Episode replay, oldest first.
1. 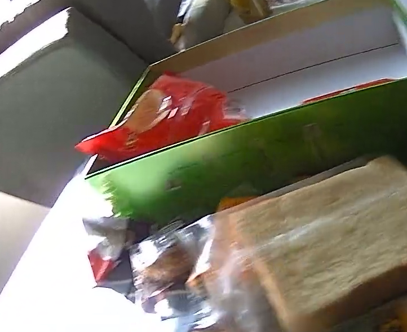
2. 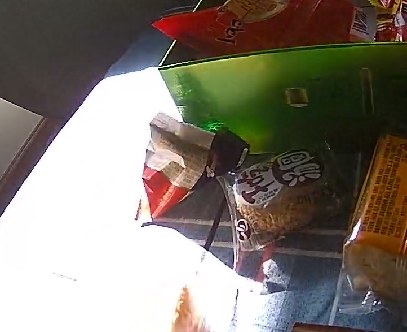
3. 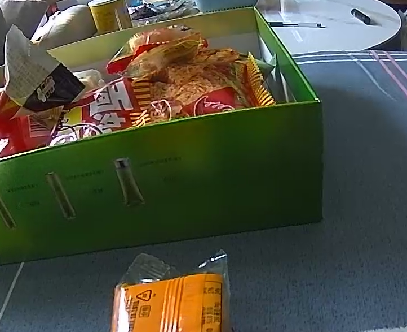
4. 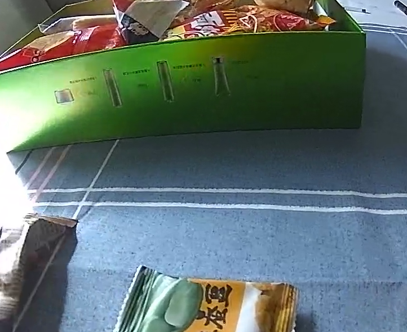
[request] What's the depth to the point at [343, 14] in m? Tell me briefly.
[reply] It's 0.281 meters away.
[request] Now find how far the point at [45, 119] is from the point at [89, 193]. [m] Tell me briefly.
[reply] I'd say 0.081 meters.
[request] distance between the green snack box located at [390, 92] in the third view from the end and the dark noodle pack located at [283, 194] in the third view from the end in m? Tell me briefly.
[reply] They're about 0.076 meters apart.
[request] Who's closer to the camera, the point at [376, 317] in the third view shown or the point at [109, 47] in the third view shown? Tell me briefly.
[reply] That's the point at [376, 317] in the third view shown.
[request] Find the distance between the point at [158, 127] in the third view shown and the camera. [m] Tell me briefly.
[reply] It's 0.179 meters away.
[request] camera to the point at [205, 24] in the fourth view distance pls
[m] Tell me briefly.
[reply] Roughly 0.284 meters from the viewpoint.
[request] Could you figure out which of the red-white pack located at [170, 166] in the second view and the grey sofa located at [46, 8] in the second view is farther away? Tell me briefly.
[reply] The grey sofa sits farther back.
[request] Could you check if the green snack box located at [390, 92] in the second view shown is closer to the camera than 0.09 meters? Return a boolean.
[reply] False
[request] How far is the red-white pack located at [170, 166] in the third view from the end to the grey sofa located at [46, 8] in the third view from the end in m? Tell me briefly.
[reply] approx 0.465 meters
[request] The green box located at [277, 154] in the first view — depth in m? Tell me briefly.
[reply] Maybe 0.265 meters.
